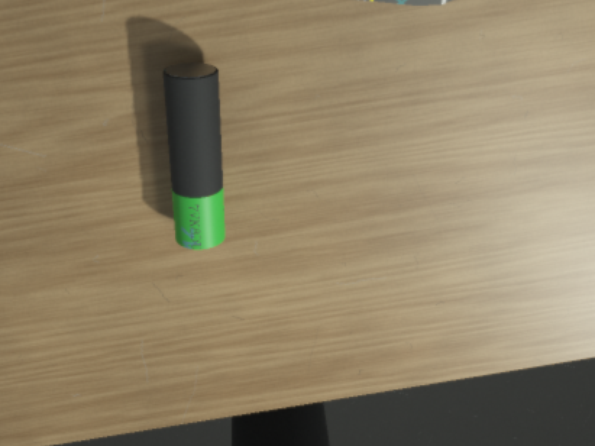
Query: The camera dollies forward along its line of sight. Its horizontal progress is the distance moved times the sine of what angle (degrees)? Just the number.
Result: 29
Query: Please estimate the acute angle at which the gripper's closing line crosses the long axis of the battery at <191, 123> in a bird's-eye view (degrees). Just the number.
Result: 89
